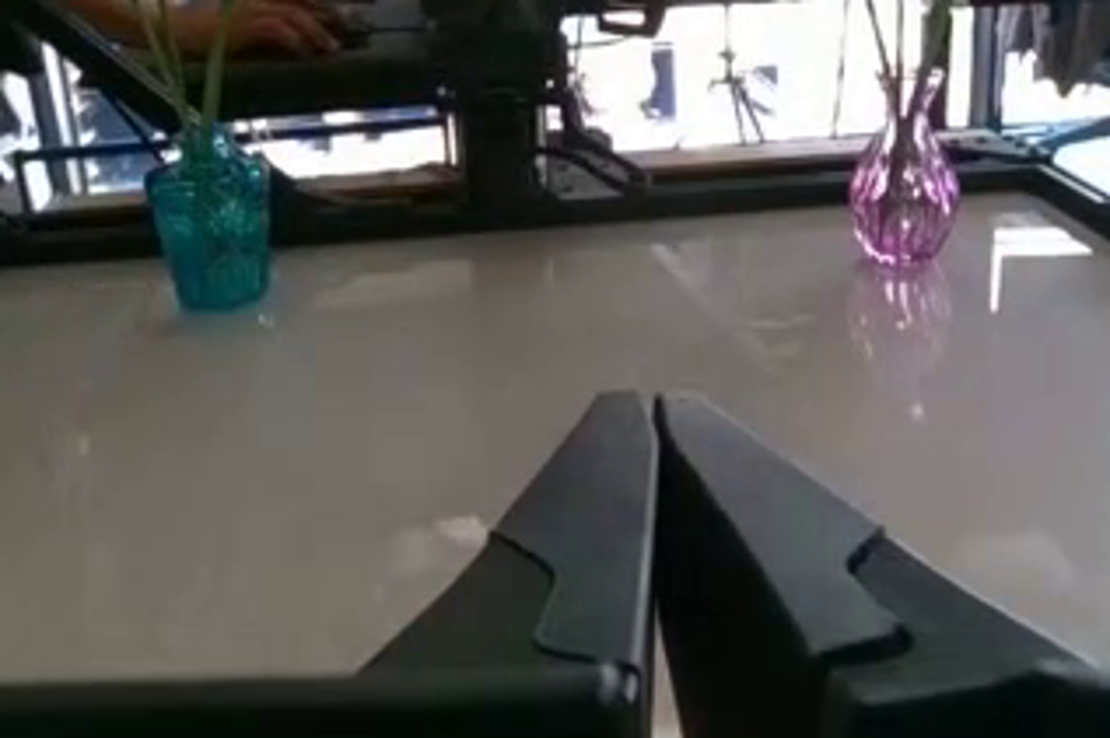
Q: So how far away from us is the teal vase at pixel 208,229 in this picture? Round it. Tell me briefly.
A: The z-distance from the camera to the teal vase at pixel 208,229 is 0.64 m.
Q: Set the gripper width for the teal vase at pixel 208,229: how wide is it? Round it. Tell me briefly.
A: The estimated width of the teal vase at pixel 208,229 is 0.06 m.
Q: What would the teal vase at pixel 208,229 measure tip to tip? Round it. Tell me briefly.
A: The overall length of the teal vase at pixel 208,229 works out to 0.11 m.
